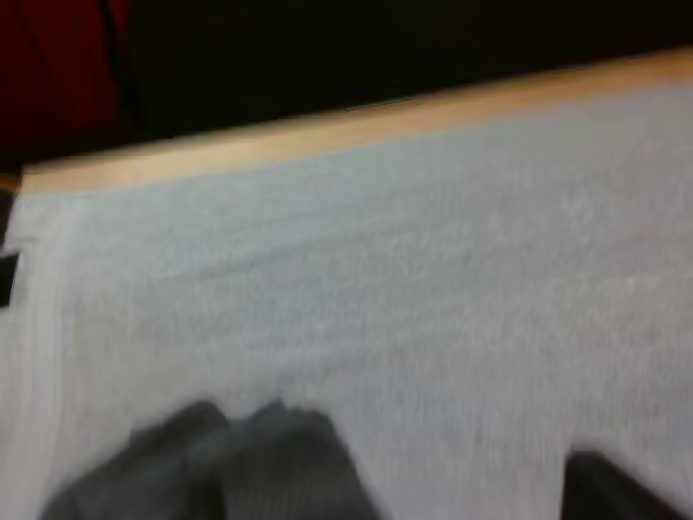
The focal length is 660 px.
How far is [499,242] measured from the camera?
1.735 ft

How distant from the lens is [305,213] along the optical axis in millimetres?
560

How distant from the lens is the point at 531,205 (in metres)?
0.55

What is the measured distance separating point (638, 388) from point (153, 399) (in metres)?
0.32

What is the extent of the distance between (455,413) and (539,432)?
0.05 metres

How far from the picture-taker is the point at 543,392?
44.1cm

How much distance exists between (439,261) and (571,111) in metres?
0.22

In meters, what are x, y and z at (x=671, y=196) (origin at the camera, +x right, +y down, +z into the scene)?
(0.252, -0.061, 0.541)

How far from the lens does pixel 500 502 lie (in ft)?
1.26

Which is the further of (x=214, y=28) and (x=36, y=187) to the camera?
(x=214, y=28)

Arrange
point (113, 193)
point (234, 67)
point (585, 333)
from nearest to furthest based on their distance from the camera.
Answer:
point (585, 333) → point (113, 193) → point (234, 67)

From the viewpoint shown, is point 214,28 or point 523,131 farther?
point 214,28

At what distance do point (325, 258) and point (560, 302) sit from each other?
0.18m

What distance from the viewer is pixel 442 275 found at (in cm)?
51.0

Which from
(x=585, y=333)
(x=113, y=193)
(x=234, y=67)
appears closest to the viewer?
(x=585, y=333)

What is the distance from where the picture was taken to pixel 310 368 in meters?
0.46

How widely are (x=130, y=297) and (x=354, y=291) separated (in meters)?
0.17

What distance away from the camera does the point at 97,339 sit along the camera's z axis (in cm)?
49.2

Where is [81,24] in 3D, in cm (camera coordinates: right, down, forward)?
(-41.6, -36.8, 98.8)

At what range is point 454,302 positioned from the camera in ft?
1.62

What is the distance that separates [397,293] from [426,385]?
0.08 m

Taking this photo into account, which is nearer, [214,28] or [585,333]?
[585,333]

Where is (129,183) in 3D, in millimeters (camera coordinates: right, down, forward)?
(-209, -79, 597)
